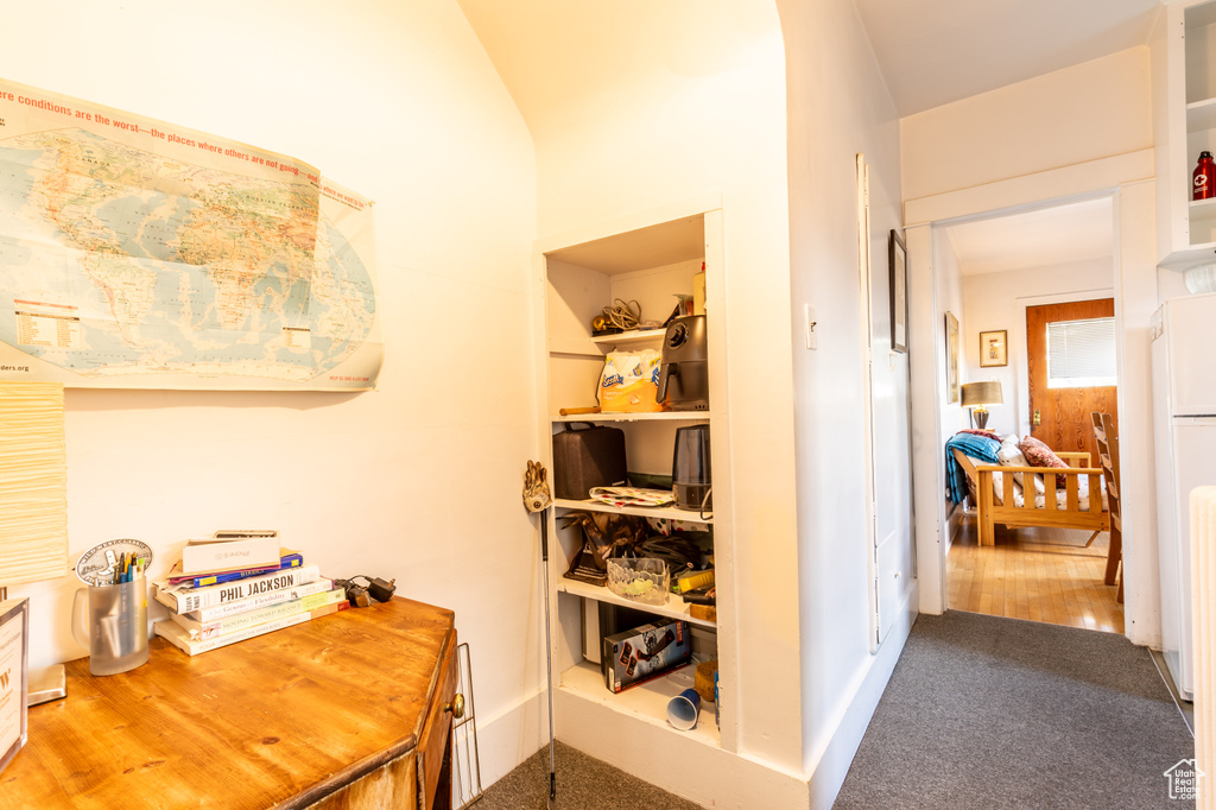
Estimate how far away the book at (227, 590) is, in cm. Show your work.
Endpoints: (157, 599), (319, 577)
Physical span: about 30.6 cm
Apparent span = sqrt((319 - 157)^2 + (599 - 577)^2) = 163 px
Focal length: about 550 px
Depth = focal length * physical span / apparent span = 550 * 30.6 / 163 = 103.3 cm
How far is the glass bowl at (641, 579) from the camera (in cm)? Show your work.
Endpoints: (607, 581), (669, 581)
Physical span: about 20.2 cm
Apparent span = 669 - 607 = 62 px
Depth = focal length * physical span / apparent span = 550 * 20.2 / 62 = 179.2 cm
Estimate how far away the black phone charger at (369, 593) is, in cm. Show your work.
Endpoints: (334, 580), (396, 587)
Physical span: about 14.1 cm
Apparent span = sqrt((396 - 334)^2 + (587 - 580)^2) = 62 px
Depth = focal length * physical span / apparent span = 550 * 14.1 / 62 = 125.1 cm
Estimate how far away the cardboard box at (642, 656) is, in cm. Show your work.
Endpoints: (603, 667), (691, 638)
Physical span: about 33.1 cm
Apparent span = sqrt((691 - 603)^2 + (667 - 638)^2) = 93 px
Depth = focal length * physical span / apparent span = 550 * 33.1 / 93 = 195.8 cm
